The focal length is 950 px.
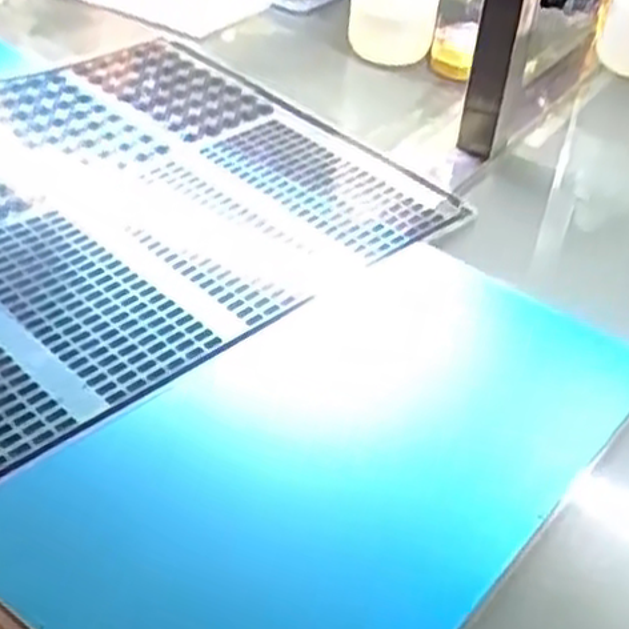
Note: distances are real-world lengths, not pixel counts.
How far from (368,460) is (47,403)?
28.7 cm

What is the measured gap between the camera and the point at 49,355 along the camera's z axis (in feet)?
1.733

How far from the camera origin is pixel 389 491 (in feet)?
2.310

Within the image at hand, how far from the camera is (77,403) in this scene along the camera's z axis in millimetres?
499

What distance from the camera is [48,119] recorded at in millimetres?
732

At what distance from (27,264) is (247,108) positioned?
255 mm

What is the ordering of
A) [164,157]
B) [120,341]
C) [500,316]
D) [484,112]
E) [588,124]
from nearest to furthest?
[120,341]
[500,316]
[164,157]
[484,112]
[588,124]

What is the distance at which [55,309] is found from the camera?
1.825 ft

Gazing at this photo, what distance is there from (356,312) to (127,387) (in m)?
0.209

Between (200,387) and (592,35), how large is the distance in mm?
466

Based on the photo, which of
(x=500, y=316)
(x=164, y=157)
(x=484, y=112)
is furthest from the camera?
(x=484, y=112)

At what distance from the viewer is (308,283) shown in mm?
679

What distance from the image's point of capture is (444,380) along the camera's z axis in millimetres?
654

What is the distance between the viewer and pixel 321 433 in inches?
28.36

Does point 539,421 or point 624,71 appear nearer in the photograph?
point 539,421

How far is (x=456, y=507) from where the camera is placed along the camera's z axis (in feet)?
2.230

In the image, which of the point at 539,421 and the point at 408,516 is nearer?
the point at 539,421

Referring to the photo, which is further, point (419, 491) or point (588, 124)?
point (588, 124)

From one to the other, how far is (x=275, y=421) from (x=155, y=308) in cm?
21.0

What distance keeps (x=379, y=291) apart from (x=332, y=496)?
0.569ft

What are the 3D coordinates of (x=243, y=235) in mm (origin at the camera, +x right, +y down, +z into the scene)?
(-50, -55, 671)

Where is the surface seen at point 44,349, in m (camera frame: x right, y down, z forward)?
(-0.152, 0.020, 0.532)

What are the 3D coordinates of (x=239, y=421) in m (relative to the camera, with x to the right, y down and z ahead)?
(-0.059, 0.083, 0.736)
